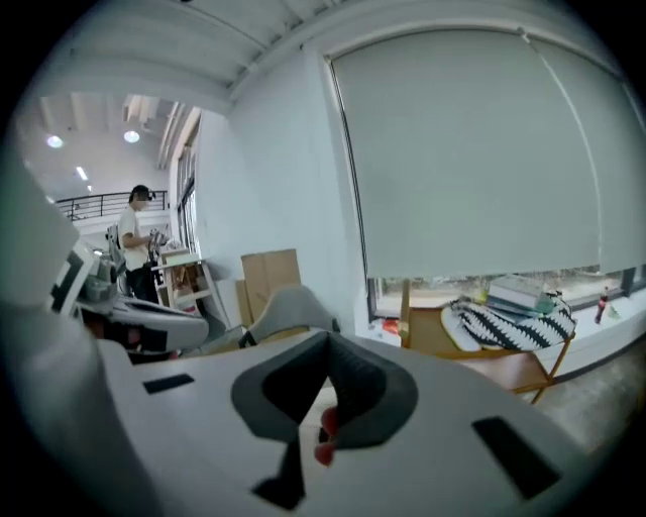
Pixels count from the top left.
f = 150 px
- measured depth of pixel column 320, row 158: 74.9cm
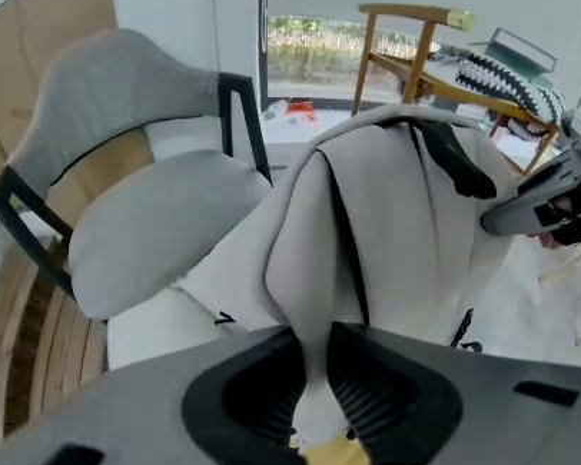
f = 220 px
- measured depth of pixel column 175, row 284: 34.4cm
